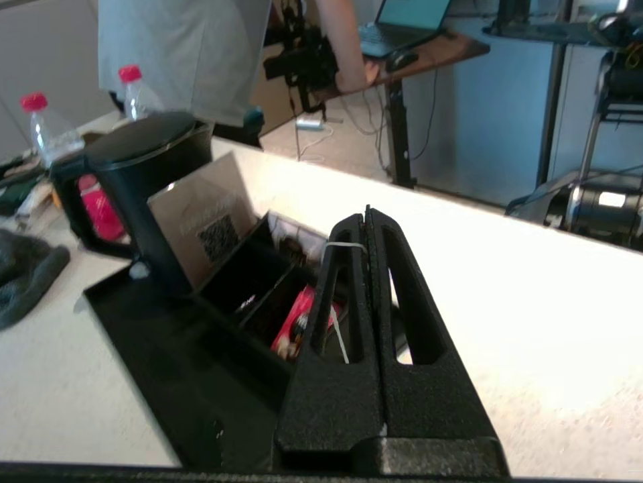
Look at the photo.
Operator: Please tell me the depth of the spot at pixel (585, 258) as seen from the camera. Measure in cm. Reply in plain English.
Robot: Relative to the camera, the spot at pixel (585, 258) sits at a depth of 45.7 cm.
Operator: Please tell me the depth of the spot at pixel (251, 177) as seen from the camera. Measure in cm. Reply in plain English.
Robot: Relative to the camera, the spot at pixel (251, 177) sits at a depth of 74.9 cm.
Operator: Please tell me the depth of the spot at pixel (491, 89) as seen from the camera. Measure in cm. Reply in plain English.
Robot: Relative to the camera, the spot at pixel (491, 89) sits at a depth of 146.0 cm.
Operator: Please tell me the depth of the spot at pixel (599, 101) as seen from the camera. Measure in cm. Reply in plain English.
Robot: Relative to the camera, the spot at pixel (599, 101) sits at a depth of 103.9 cm.
Operator: Please tell me the depth of the spot at pixel (325, 132) as seen from the camera. Measure in cm. Reply in plain English.
Robot: Relative to the camera, the spot at pixel (325, 132) sits at a depth of 262.8 cm.
Operator: Please tell me the depth of the spot at pixel (275, 188) as seen from the camera. Measure in cm. Reply in plain English.
Robot: Relative to the camera, the spot at pixel (275, 188) sits at a depth of 70.0 cm.
Operator: What's the camera depth reading for the spot at pixel (222, 55), in cm? Reply in plain English.
Robot: The distance between the lens and the spot at pixel (222, 55) is 106.2 cm.
Operator: What is the true 3D distance from the spot at pixel (251, 177) to the spot at pixel (325, 132), in cm? Reply in plain English.
Robot: The actual distance between the spot at pixel (251, 177) and the spot at pixel (325, 132) is close to 196.3 cm.
